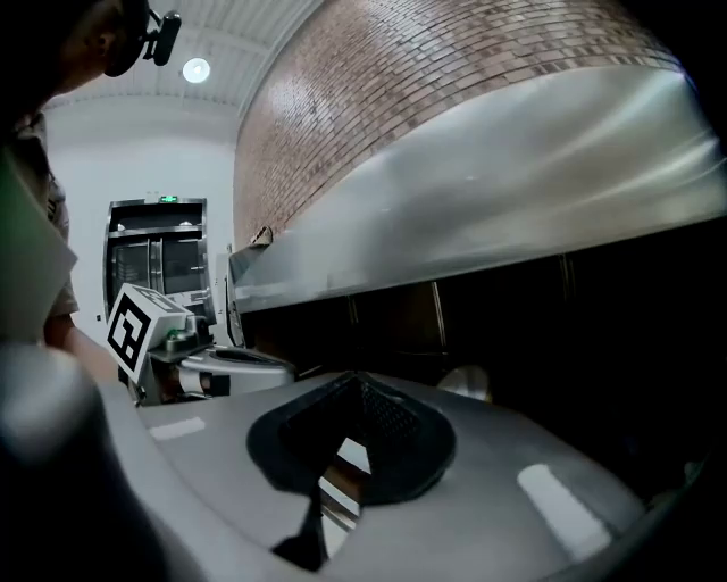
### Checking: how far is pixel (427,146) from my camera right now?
6.6 centimetres

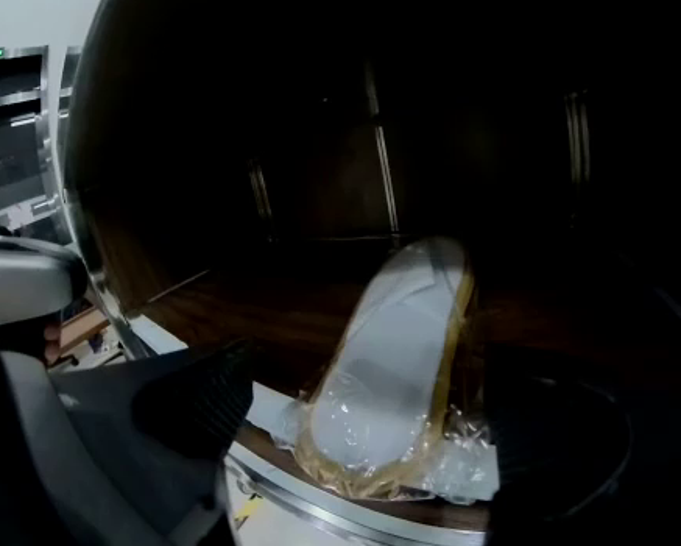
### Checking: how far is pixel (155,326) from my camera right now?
29.2 centimetres

